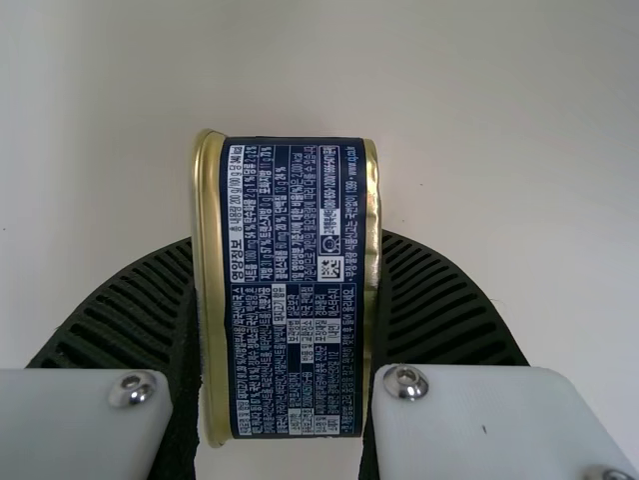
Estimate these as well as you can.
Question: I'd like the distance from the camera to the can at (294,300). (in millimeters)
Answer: 100 mm

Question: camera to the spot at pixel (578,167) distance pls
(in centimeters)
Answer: 16.6 cm

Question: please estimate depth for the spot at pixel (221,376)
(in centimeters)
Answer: 10.3 cm

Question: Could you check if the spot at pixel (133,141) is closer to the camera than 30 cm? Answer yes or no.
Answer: yes

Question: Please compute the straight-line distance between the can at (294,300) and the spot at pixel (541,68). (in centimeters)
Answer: 15.3 cm

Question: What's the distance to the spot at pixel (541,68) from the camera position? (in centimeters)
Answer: 16.9 cm

